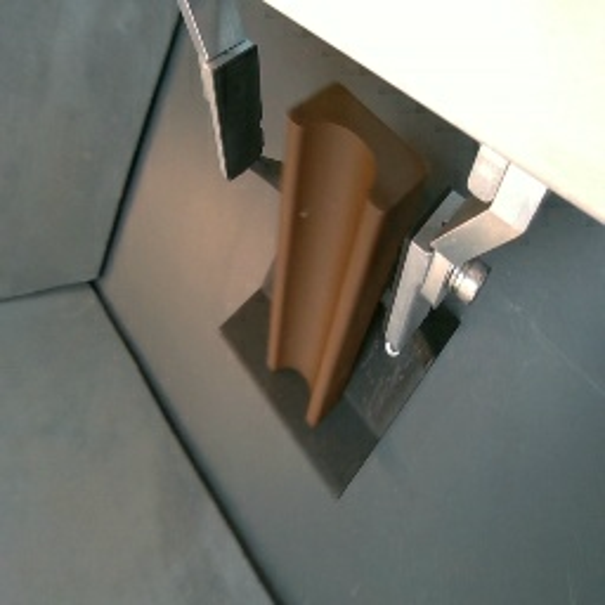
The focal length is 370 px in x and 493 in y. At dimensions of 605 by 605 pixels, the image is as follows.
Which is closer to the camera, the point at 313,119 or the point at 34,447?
the point at 313,119

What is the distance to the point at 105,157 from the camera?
13.58 inches

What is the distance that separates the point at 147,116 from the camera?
339mm

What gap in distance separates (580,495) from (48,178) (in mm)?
448

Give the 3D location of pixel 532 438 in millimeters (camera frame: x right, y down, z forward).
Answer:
(132, 57, 203)

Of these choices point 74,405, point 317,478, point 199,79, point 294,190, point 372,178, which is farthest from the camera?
point 74,405

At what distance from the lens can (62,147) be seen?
33.8 centimetres

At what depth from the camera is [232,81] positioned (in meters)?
0.14

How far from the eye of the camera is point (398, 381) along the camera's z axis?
0.763 ft

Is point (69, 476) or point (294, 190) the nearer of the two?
point (294, 190)

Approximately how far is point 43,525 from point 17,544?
0.071 feet

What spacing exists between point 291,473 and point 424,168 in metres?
0.22

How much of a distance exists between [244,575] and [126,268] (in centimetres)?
24.7

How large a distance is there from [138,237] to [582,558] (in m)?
0.38

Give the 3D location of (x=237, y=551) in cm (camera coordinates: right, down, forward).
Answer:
(-4.9, 15.9, 31.2)

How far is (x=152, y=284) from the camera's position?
357mm

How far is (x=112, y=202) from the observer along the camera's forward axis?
1.192 feet

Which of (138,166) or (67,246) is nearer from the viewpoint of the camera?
(138,166)

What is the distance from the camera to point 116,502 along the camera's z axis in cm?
32.6

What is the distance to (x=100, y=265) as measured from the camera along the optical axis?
1.293ft

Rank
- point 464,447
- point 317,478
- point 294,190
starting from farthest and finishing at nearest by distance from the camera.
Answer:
point 317,478 > point 464,447 > point 294,190

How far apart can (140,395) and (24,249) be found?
169 mm

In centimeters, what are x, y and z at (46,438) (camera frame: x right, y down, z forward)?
(-23.7, 9.7, 34.6)
